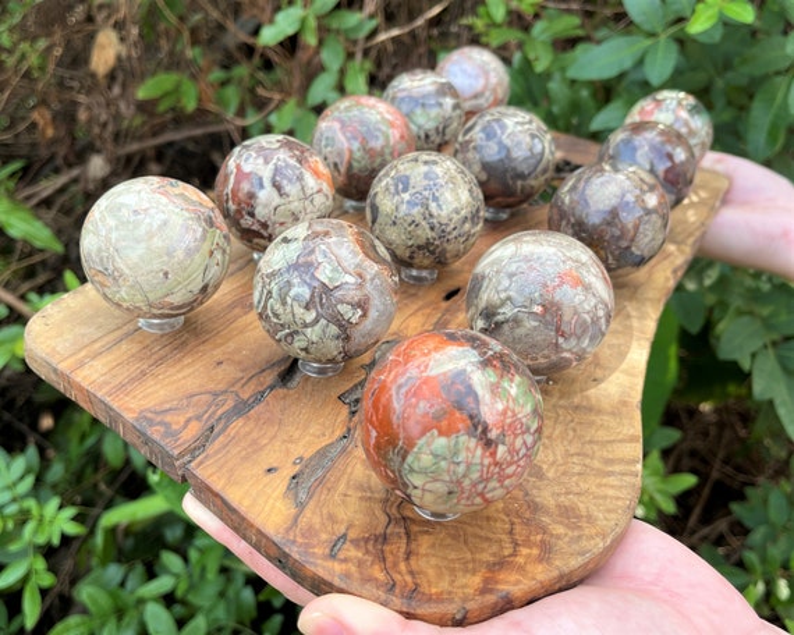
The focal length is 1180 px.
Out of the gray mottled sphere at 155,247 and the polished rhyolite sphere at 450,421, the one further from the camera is the gray mottled sphere.
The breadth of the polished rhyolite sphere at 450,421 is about 4.8 centimetres.
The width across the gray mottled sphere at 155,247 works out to 4.7 centimetres.
